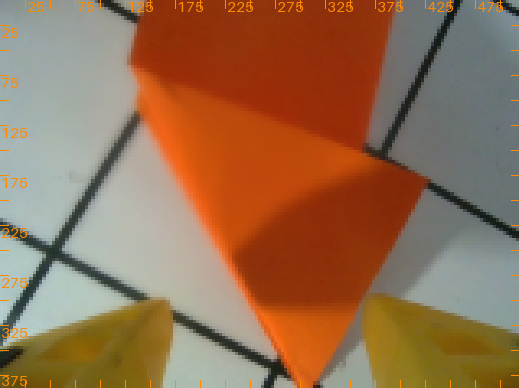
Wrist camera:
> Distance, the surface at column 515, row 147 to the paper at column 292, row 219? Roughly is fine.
12 cm
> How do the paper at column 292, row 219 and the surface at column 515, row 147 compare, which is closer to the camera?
The paper at column 292, row 219
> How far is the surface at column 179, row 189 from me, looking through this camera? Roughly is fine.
13 cm
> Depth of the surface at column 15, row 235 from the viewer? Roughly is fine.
12 cm
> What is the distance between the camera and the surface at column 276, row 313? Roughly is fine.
12 cm
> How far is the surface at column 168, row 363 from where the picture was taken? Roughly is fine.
12 cm
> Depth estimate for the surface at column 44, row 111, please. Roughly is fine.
13 cm
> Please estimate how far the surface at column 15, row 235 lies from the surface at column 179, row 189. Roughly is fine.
7 cm
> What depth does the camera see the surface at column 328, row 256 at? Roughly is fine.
12 cm
